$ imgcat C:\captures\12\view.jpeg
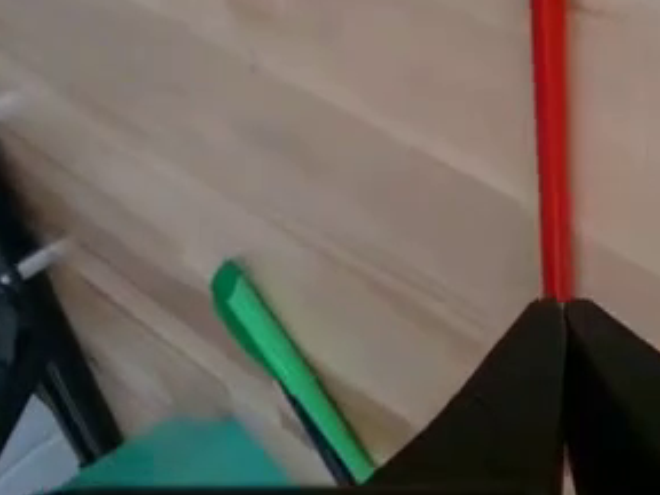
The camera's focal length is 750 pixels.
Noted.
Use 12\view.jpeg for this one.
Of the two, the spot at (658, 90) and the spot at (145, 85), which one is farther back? The spot at (145, 85).
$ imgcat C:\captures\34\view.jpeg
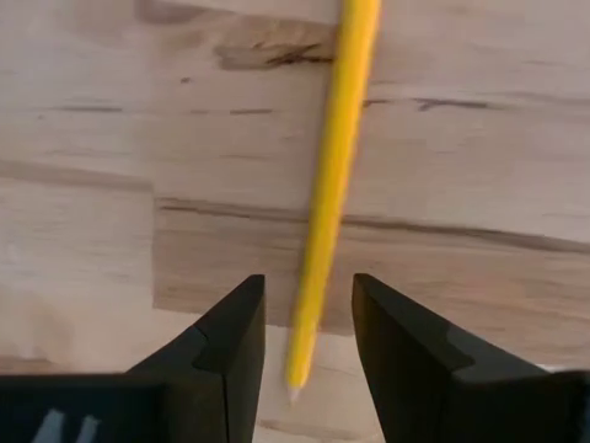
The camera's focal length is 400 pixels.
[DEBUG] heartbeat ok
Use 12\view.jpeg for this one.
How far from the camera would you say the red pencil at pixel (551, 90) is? 6 in.
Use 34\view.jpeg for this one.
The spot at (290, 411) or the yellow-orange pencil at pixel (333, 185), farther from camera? The spot at (290, 411).
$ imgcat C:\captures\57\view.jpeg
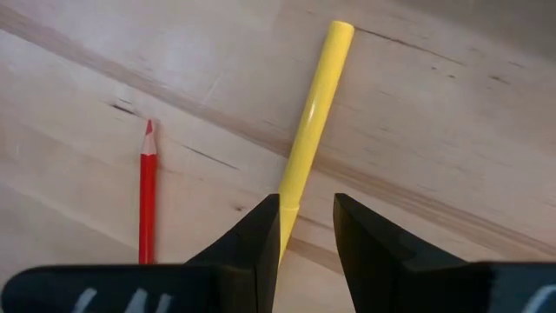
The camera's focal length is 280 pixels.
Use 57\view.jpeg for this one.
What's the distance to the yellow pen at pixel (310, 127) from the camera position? 5 in.
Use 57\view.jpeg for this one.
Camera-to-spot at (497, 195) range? 4 in.
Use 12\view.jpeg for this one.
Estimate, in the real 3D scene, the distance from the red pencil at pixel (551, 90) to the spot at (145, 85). 7 in.
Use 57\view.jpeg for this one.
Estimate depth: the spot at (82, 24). 5 in.
